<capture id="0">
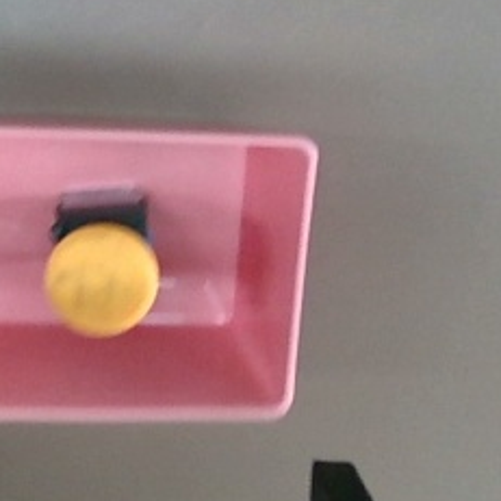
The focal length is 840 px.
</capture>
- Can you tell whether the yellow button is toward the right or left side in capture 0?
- left
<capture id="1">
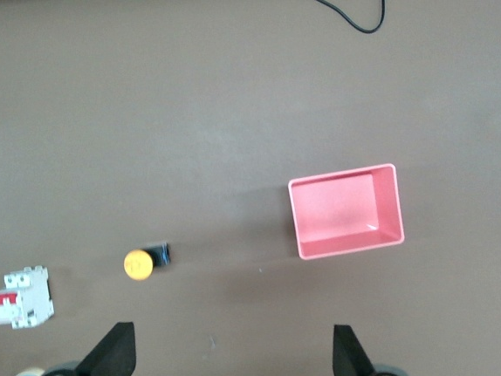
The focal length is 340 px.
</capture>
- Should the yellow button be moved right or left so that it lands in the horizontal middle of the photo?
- right
